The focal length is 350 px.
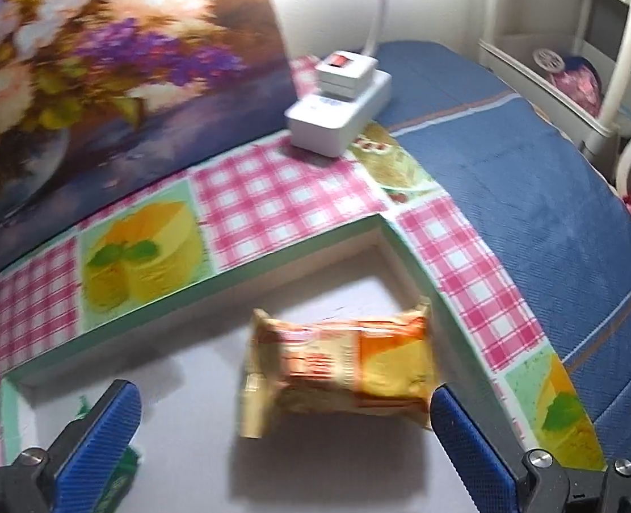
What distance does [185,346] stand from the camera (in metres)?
0.198

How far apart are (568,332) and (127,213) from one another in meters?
0.351

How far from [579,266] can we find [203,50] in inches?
12.93

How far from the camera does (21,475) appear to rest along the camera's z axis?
0.146 feet

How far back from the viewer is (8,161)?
0.209 metres

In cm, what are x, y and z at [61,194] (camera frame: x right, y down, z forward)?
(-22.8, -6.1, 25.1)

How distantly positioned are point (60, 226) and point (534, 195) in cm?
42.0

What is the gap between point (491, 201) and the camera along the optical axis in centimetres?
23.9

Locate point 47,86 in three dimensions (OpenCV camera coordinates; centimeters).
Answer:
(-20.8, -14.3, 19.3)

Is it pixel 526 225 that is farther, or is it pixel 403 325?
pixel 526 225

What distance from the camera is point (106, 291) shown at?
0.752 feet

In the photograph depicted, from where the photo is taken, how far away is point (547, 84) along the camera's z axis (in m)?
0.320

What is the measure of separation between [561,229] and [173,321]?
0.941ft

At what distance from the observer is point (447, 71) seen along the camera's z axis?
0.345m

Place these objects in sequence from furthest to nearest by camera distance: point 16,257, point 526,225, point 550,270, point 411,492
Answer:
point 16,257 > point 526,225 > point 550,270 > point 411,492

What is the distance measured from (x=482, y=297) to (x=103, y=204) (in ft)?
1.038

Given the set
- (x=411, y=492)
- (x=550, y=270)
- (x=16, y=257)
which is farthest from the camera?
(x=16, y=257)

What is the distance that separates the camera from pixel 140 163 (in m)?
0.269

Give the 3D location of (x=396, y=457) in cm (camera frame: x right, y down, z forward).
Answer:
(4.4, 10.2, 15.5)

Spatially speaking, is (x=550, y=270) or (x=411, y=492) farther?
(x=550, y=270)

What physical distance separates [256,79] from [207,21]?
6.6cm

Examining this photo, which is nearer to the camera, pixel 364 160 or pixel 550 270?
pixel 550 270

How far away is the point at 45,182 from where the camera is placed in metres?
0.237
